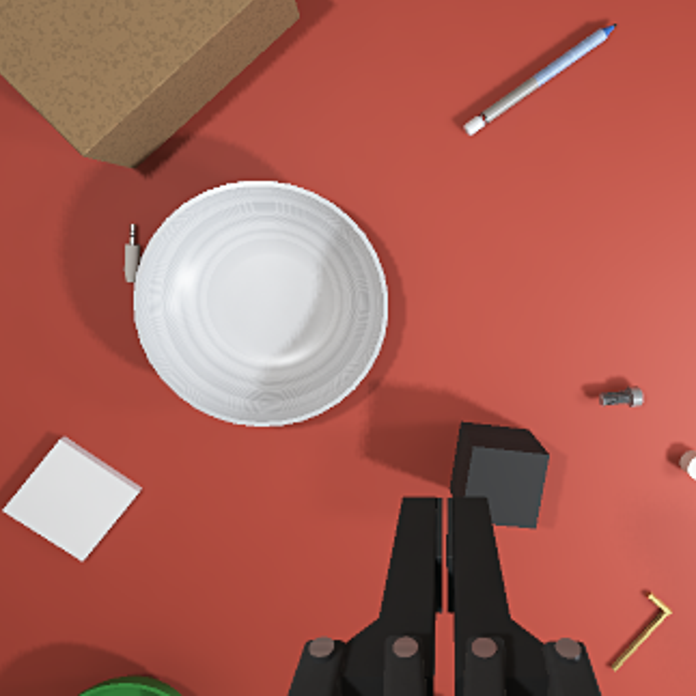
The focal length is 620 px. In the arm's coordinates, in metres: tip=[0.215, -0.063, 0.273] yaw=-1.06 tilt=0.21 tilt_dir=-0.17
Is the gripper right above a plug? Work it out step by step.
Plug: pixel (132, 255)
Spot straight below the gripper: (392, 332)
Error right in the image ≈ -0.173 m
Error up in the image ≈ 0.057 m
Image right, in the arm's axes = (cos(yaw), sin(yaw)) = (cos(-1.06), sin(-1.06)) = (0.489, -0.872)
Image up, in the arm's axes = (-sin(yaw), cos(yaw)) = (0.872, 0.489)
Move = error right × image right + error up × image up = -0.173 × (0.489, -0.872) + 0.057 × (0.872, 0.489) = (-0.035, 0.179) m
Goal = tip + move = (0.215, -0.063) + (-0.035, 0.179) = (0.180, 0.116) m
Distance to move = √((-0.035)² + 0.179²) = 0.182 m
Lined up (within 0.02 m)? 0.182 ≥ 0.02, so no
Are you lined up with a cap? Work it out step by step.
Cap: pixel (694, 464)
Spot straight below the gripper: (392, 332)
Error right in the image ≈ 0.232 m
Error up in the image ≈ -0.106 m
Image right, in the arm's axes = (cos(yaw), sin(yaw)) = (cos(-1.06), sin(-1.06)) = (0.489, -0.872)
Image up, in the arm's axes = (-sin(yaw), cos(yaw)) = (0.872, 0.489)
Move = error right × image right + error up × image up = 0.232 × (0.489, -0.872) + (-0.106) × (0.872, 0.489) = (0.021, -0.254) m
Goal = tip + move = (0.215, -0.063) + (0.021, -0.254) = (0.236, -0.317) m
Distance to move = √(0.021² + (-0.254)²) = 0.255 m
Lined up (within 0.02 m)? 0.255 ≥ 0.02, so no
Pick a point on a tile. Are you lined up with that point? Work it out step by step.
Tile: pixel (72, 498)
Spot straight below the gripper: (392, 332)
Error right in the image ≈ -0.223 m
Error up in the image ≈ -0.112 m
Image right, in the arm's axes = (cos(yaw), sin(yaw)) = (cos(-1.06), sin(-1.06)) = (0.489, -0.872)
Image up, in the arm's axes = (-sin(yaw), cos(yaw)) = (0.872, 0.489)
Move = error right × image right + error up × image up = -0.223 × (0.489, -0.872) + (-0.112) × (0.872, 0.489) = (-0.207, 0.140) m
Goal = tip + move = (0.215, -0.063) + (-0.207, 0.140) = (0.008, 0.077) m
Distance to move = √((-0.207)² + 0.140²) = 0.250 m
Lined up (within 0.02 m)? 0.250 ≥ 0.02, so no
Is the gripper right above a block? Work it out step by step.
Block: pixel (500, 472)
Spot straight below the gripper: (392, 332)
Error right in the image ≈ 0.070 m
Error up in the image ≈ -0.088 m
Image right, in the arm's axes = (cos(yaw), sin(yaw)) = (cos(-1.06), sin(-1.06)) = (0.489, -0.872)
Image up, in the arm's axes = (-sin(yaw), cos(yaw)) = (0.872, 0.489)
Move = error right × image right + error up × image up = 0.070 × (0.489, -0.872) + (-0.088) × (0.872, 0.489) = (-0.043, -0.104) m
Goal = tip + move = (0.215, -0.063) + (-0.043, -0.104) = (0.172, -0.167) m
Distance to move = √((-0.043)² + (-0.104)²) = 0.113 m
Lined up (within 0.02 m)? 0.113 ≥ 0.02, so no
